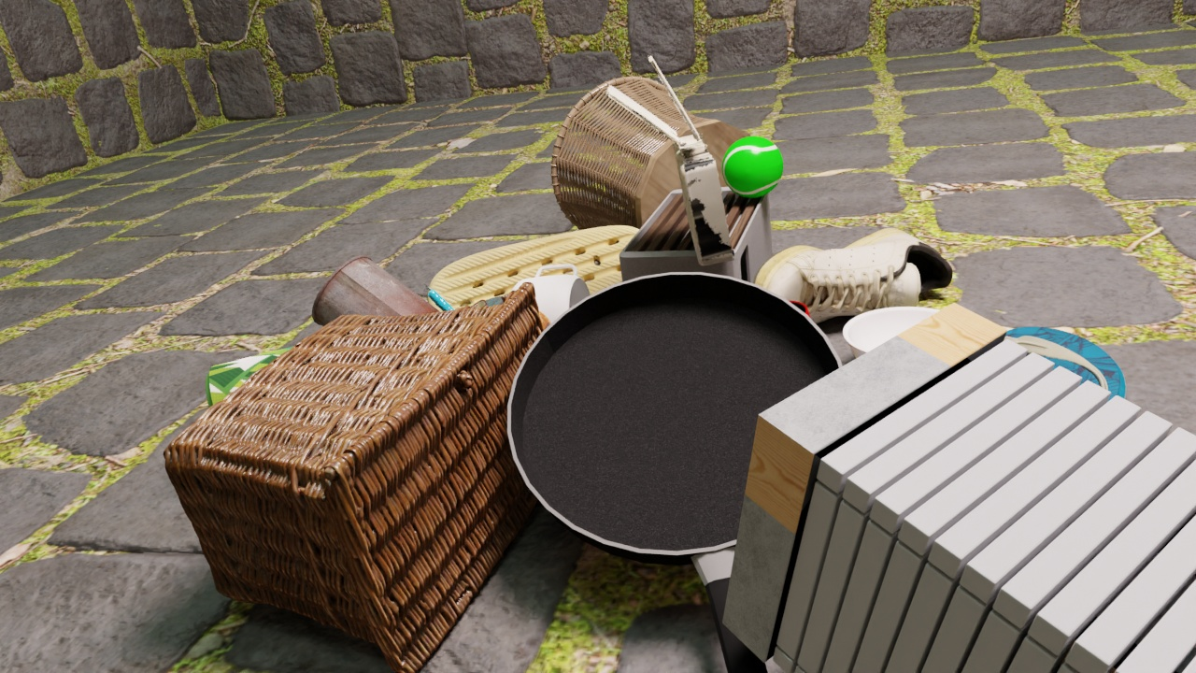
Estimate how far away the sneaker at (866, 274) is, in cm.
86.8
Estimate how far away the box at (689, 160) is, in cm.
77.7
